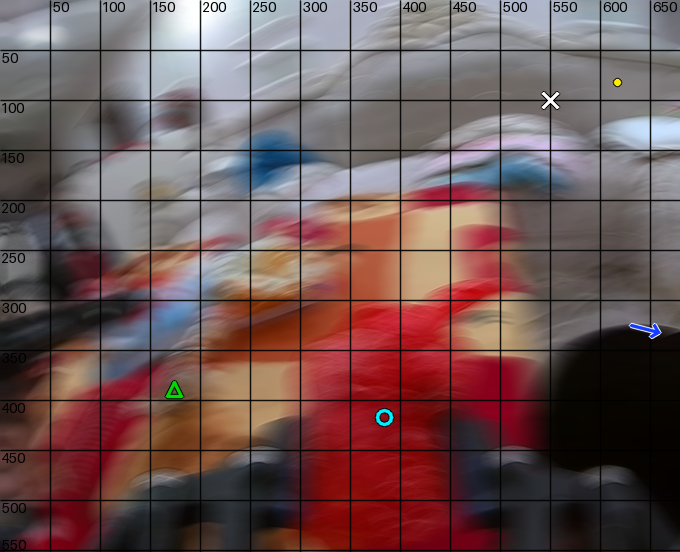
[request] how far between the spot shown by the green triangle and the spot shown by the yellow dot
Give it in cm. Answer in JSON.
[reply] {"estimate_cm": 197.1}
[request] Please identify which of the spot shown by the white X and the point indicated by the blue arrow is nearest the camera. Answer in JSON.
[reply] {"estimate": "point indicated by the blue arrow"}
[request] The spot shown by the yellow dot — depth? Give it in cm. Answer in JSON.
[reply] {"estimate_cm": 98.3}
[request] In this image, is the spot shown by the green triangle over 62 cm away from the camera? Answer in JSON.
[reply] {"estimate": false}
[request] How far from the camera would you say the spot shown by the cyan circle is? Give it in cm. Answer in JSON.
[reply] {"estimate_cm": 8.3}
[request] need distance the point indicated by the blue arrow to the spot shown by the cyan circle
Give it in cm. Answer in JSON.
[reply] {"estimate_cm": 27.9}
